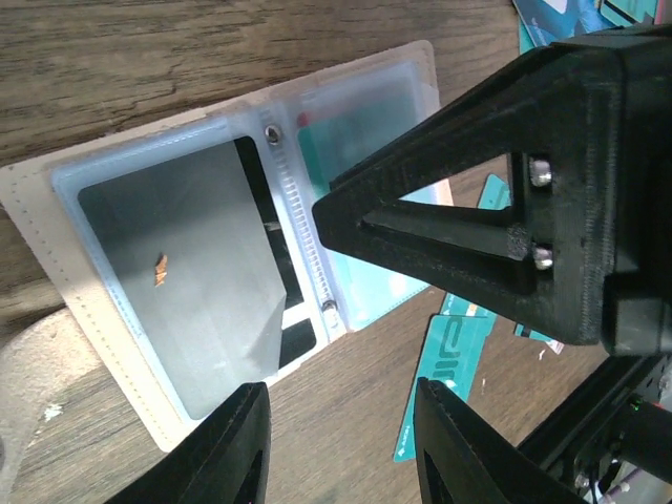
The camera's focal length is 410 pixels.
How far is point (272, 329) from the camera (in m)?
0.155
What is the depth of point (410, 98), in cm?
16.2
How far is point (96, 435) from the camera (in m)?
0.132
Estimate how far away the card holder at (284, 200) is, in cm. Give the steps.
Real span ≈ 10.3 cm
Opposite edges: (210, 106), (291, 373)
Span in the image = sqrt((291 - 210)^2 + (373 - 106)^2) = 279 px
Distance = focal length * real span / span in the image = 410 * 10.3 / 279 = 15.1 cm
